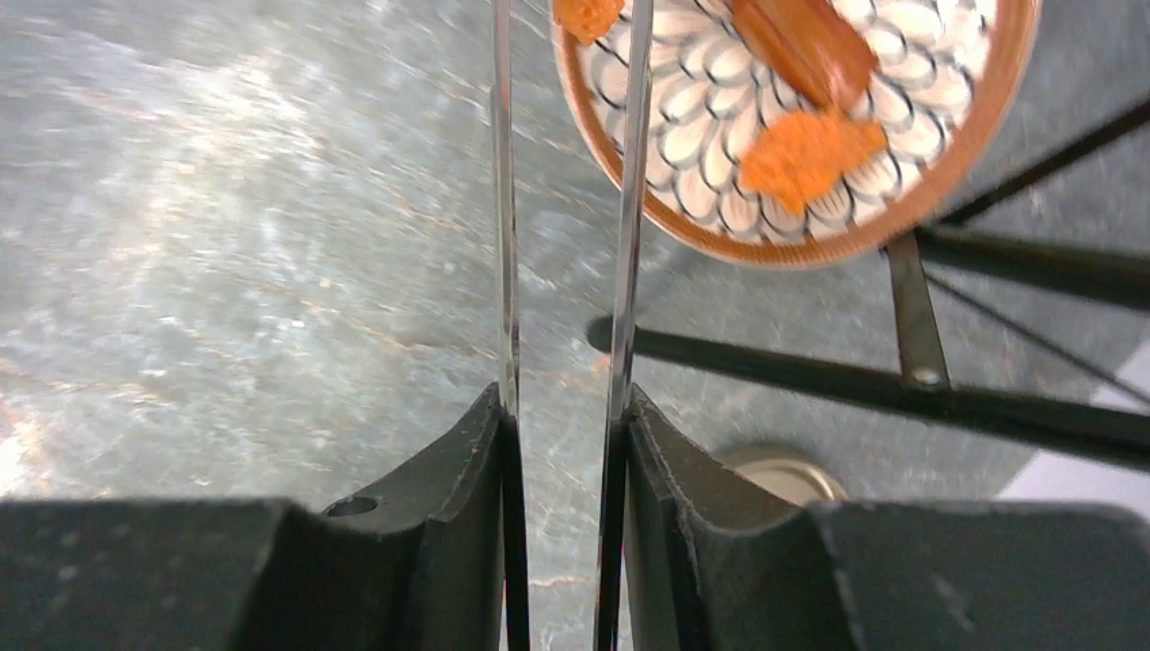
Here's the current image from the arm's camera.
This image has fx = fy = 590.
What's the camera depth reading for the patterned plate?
26.3 centimeters

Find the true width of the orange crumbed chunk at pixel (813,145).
3.5 centimeters

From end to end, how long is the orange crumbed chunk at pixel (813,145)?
5.0 centimeters

